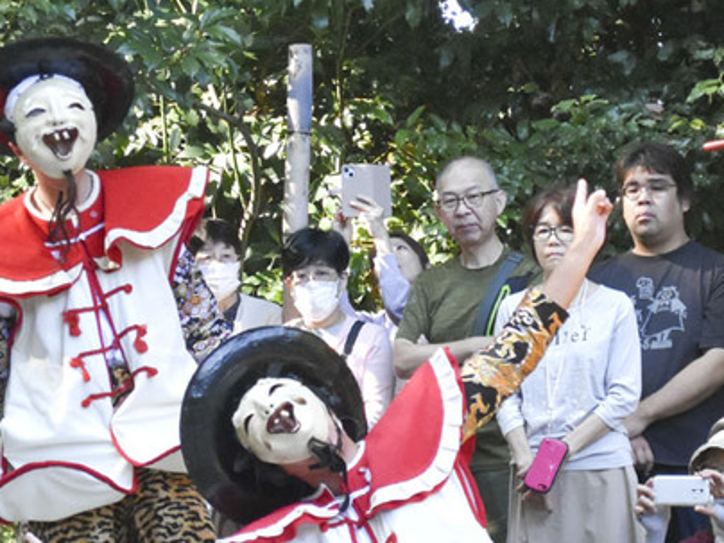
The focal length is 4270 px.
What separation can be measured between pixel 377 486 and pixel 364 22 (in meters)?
10.2

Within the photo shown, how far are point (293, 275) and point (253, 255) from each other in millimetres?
5718

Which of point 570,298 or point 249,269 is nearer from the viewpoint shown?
point 570,298

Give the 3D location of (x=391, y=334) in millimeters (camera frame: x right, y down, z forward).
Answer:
(99, 210, 14328)

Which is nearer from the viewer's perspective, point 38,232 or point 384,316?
point 38,232

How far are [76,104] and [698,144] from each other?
23.1 feet

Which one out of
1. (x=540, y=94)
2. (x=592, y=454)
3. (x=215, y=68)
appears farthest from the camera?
(x=540, y=94)

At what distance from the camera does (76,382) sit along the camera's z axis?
1132 centimetres

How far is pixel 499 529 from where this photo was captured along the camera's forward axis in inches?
563

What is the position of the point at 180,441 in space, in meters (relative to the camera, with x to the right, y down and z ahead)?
(-0.45, 0.43, 10.67)

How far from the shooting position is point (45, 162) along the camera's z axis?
1140cm

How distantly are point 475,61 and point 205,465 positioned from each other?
10.6 m

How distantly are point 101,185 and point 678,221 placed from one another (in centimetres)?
345

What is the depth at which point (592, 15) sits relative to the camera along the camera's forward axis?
20105 millimetres

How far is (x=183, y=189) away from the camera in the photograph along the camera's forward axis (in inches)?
458

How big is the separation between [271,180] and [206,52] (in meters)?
2.39

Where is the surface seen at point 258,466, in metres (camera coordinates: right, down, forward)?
(-0.25, 0.47, 10.18)

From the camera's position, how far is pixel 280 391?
992cm

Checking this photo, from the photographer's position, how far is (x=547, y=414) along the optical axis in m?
13.6

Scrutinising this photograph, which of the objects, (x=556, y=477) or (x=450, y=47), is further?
(x=450, y=47)

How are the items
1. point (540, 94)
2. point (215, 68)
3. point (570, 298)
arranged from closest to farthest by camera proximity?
point (570, 298) → point (215, 68) → point (540, 94)

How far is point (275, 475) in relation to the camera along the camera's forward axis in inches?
401

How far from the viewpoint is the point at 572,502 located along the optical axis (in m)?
13.4
